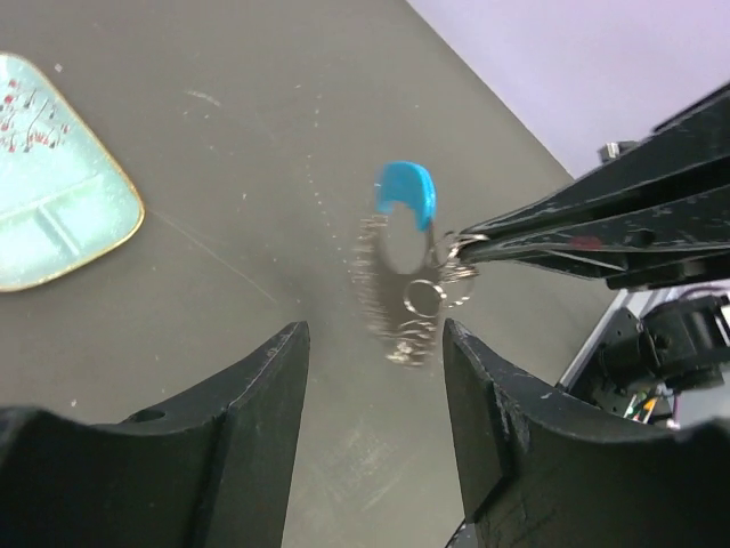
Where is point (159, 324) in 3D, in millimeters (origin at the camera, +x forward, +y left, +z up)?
(372, 178, -42)

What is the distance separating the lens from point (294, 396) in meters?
0.126

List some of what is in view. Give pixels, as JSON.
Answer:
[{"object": "keyring", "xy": [443, 277]}]

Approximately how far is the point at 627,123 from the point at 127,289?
69.5cm

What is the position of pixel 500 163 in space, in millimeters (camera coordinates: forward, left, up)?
(647, -188, 161)

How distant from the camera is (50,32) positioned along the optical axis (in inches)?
17.91

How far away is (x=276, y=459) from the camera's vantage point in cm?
10.4

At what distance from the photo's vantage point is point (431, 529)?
38.6cm

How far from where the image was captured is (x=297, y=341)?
0.128m

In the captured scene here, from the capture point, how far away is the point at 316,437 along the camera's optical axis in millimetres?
383

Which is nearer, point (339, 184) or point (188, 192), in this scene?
point (188, 192)

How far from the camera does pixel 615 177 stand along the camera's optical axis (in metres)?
0.181

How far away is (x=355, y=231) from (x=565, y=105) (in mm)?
448

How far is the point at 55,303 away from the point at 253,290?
0.156 meters

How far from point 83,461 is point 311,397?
1.201 ft

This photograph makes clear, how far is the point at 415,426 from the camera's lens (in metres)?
0.422

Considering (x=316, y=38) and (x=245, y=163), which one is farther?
(x=316, y=38)

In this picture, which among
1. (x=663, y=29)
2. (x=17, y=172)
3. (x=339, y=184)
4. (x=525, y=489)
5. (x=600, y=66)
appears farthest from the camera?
(x=600, y=66)
